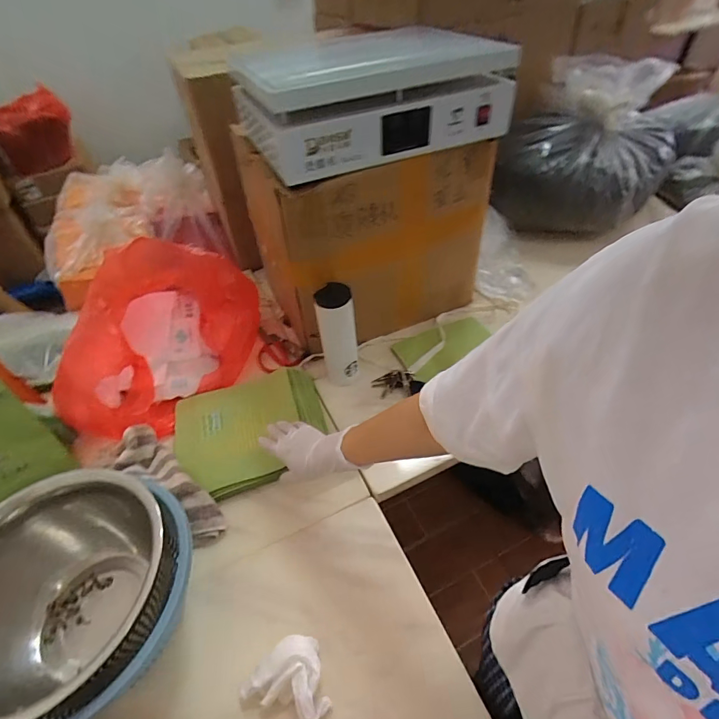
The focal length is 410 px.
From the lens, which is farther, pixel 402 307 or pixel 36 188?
pixel 36 188

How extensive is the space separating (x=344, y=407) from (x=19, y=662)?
0.574m

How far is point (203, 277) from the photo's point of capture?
864 millimetres

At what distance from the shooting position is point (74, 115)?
2.111 metres

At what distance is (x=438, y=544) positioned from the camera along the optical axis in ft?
4.362

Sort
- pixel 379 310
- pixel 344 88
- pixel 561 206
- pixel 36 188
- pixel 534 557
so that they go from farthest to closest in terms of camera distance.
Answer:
pixel 36 188
pixel 534 557
pixel 561 206
pixel 379 310
pixel 344 88

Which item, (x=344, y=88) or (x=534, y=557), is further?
(x=534, y=557)

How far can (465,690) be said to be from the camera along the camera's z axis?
0.513 meters

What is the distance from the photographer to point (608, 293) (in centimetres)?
21.7

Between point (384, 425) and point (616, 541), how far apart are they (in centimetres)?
30.6

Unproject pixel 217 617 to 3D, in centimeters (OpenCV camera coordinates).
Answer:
(-20.2, 36.6, 58.8)

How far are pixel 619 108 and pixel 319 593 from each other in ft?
4.490

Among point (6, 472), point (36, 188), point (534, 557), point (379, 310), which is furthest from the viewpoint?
point (36, 188)

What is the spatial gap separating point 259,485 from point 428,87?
27.59 inches

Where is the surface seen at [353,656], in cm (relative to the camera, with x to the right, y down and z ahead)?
(-0.8, 39.1, 54.6)

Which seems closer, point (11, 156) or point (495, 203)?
point (495, 203)

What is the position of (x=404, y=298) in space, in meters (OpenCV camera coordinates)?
(0.108, -0.145, 0.986)

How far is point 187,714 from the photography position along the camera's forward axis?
0.506m

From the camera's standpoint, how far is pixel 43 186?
2039 millimetres

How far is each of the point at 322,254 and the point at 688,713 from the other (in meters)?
0.685

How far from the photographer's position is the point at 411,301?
1.000 meters

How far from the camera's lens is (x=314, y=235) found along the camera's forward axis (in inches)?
26.98

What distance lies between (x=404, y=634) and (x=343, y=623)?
0.084 meters
